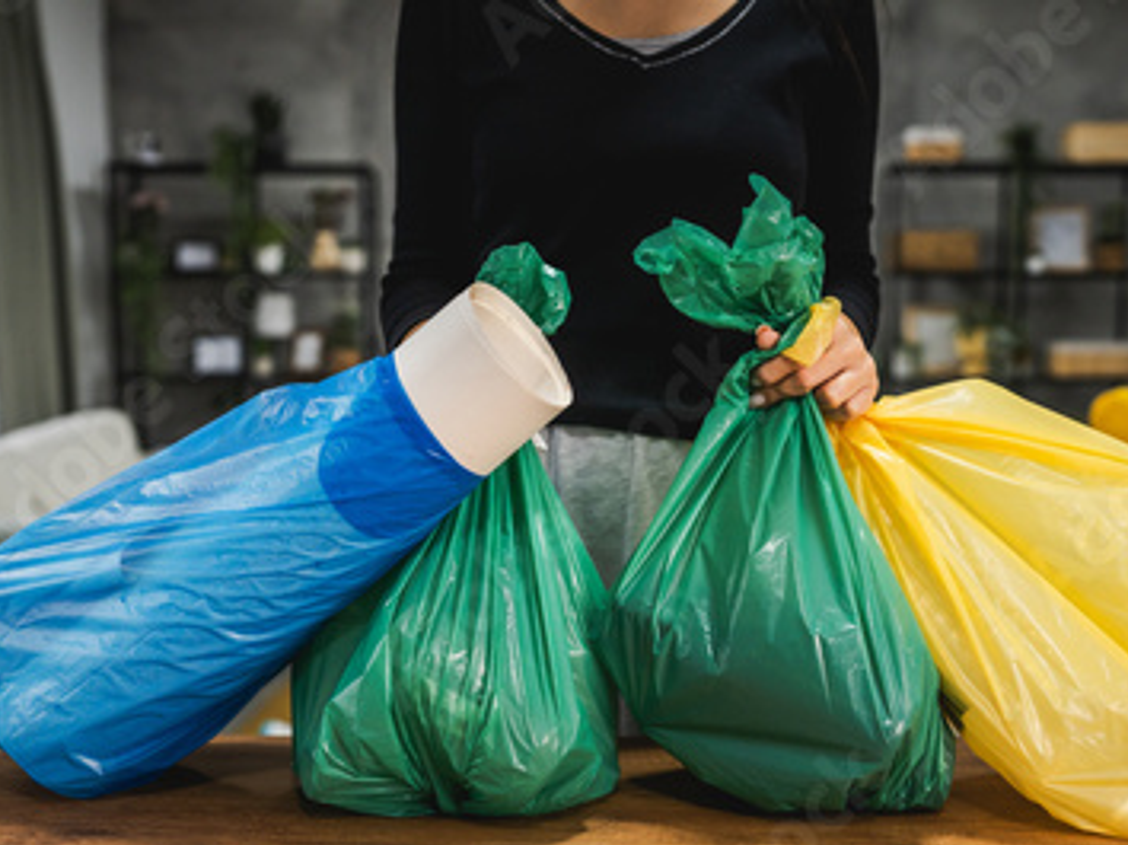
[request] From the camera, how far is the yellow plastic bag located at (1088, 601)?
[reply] Around 1.45 metres
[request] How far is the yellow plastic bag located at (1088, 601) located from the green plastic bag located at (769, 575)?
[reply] Around 0.27 metres
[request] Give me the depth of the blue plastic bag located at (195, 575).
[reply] Around 1.38 metres
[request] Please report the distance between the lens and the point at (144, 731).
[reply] Around 1.44 metres
